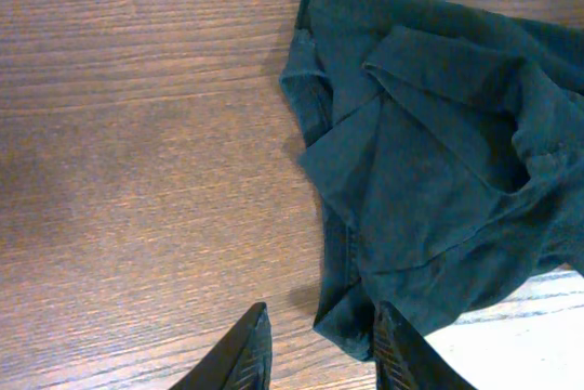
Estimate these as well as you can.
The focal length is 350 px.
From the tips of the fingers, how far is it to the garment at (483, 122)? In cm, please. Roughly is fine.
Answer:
16 centimetres in a straight line.
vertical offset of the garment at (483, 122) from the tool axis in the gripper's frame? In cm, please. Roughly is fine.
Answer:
Shift 2 centimetres up.
